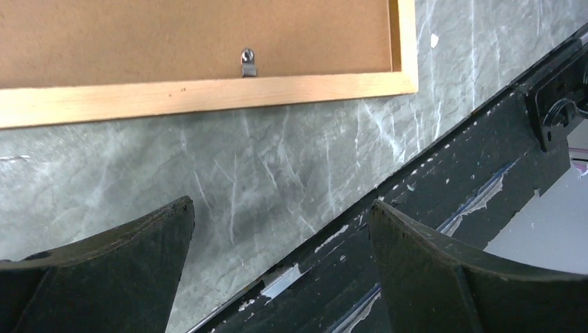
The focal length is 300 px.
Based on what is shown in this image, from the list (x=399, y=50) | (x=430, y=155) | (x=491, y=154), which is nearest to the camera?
(x=399, y=50)

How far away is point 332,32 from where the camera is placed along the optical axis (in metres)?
0.185

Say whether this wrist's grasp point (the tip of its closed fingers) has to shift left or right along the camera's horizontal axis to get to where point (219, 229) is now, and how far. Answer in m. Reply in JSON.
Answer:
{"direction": "left", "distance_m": 0.038}

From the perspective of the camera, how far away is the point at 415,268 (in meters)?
0.093

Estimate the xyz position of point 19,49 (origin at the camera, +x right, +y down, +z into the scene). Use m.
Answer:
(-0.113, -0.049, 0.123)

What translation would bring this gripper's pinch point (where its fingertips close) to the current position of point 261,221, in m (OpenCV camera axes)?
(-0.014, 0.016, 0.039)

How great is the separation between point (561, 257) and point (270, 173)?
389 millimetres

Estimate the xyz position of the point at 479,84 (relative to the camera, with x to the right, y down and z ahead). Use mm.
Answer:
(166, -74, 264)

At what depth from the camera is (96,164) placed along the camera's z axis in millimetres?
147

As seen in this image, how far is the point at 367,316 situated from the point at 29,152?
0.233 metres

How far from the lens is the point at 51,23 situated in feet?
0.415

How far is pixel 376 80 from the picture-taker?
0.190 m

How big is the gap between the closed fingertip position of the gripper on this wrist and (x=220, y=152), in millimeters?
51

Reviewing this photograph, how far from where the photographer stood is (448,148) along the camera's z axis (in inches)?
10.00

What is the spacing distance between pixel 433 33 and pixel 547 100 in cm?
15.9

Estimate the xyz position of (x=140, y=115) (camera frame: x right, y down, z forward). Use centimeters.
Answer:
(-7.0, -2.4, 13.6)

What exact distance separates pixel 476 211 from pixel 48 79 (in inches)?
12.50

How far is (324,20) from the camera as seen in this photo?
18.1 centimetres

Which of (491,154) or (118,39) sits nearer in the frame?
(118,39)

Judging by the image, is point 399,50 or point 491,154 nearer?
point 399,50

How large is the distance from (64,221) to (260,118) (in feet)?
0.373

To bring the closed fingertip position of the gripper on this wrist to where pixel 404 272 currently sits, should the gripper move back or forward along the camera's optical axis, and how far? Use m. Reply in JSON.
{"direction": "back", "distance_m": 0.048}

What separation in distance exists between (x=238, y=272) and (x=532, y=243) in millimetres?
324

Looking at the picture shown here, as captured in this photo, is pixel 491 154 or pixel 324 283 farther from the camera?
pixel 491 154

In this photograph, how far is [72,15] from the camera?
129 millimetres

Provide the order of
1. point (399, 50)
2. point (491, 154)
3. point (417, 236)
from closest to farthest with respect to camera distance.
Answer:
point (417, 236) < point (399, 50) < point (491, 154)

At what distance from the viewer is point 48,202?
0.462 feet
